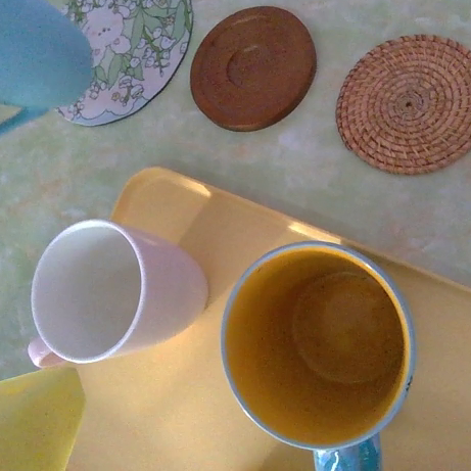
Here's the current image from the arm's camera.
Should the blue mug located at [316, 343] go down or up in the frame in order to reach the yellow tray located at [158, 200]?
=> Up.
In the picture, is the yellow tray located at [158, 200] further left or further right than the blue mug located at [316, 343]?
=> Left.
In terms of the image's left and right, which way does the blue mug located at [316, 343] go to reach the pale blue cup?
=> Left.
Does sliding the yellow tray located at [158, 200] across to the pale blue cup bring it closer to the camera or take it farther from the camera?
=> Closer.
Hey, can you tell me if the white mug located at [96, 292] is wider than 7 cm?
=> Yes.
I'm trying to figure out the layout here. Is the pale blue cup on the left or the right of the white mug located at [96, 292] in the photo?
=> Left.
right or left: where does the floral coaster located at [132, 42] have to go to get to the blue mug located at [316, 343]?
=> Right.
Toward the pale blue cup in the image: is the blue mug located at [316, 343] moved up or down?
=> Up.
